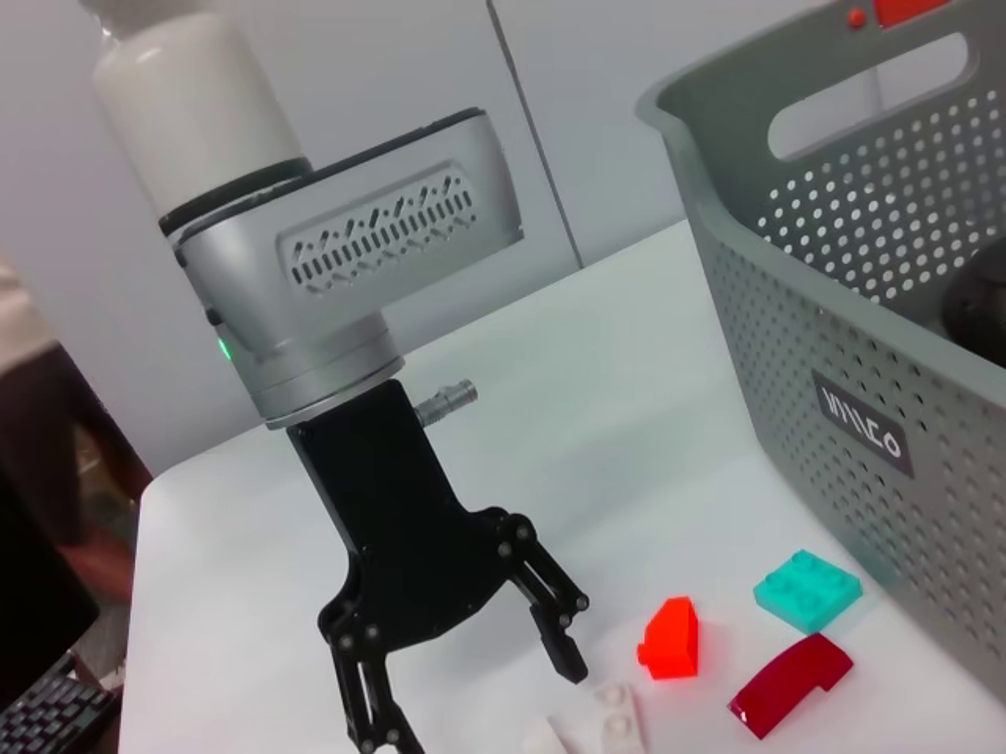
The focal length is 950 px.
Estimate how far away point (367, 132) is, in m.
0.680
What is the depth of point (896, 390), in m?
0.293
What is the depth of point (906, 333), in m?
0.266
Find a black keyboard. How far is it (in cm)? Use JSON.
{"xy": [60, 715], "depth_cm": 81.0}
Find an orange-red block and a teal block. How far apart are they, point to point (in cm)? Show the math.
Orange-red block: at (668, 651), depth ≈ 38.8 cm
Teal block: at (808, 592), depth ≈ 39.4 cm
Difference across the image ≈ 6.3 cm
Depth difference = 39.4 − 38.8 = 0.6 cm
Total distance = √(difference across the image² + depth difference²) = √(6.3² + 0.6²) = 6.3 cm
